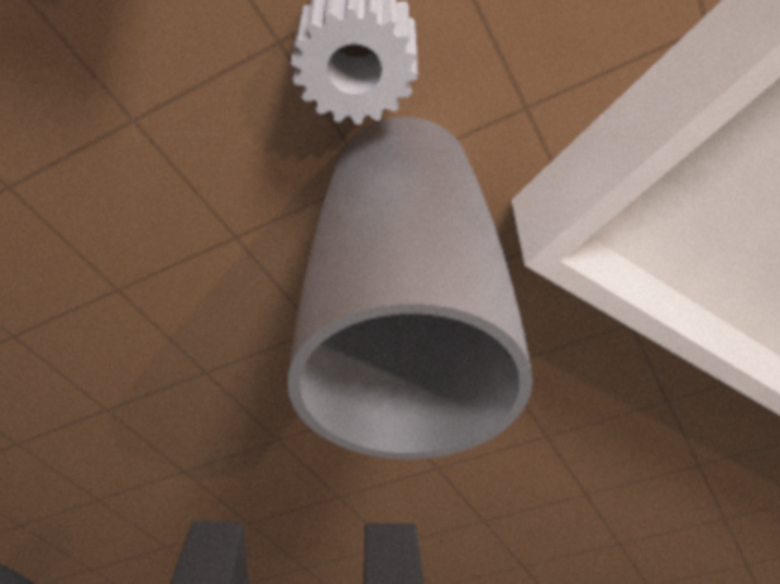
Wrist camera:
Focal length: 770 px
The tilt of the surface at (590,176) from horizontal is 90 deg.
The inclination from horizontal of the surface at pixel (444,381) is 88 deg.
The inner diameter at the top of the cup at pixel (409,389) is 5 centimetres.
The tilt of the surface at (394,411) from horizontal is 88 deg.
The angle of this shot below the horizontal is 46 deg.
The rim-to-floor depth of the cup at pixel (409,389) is 7 centimetres.
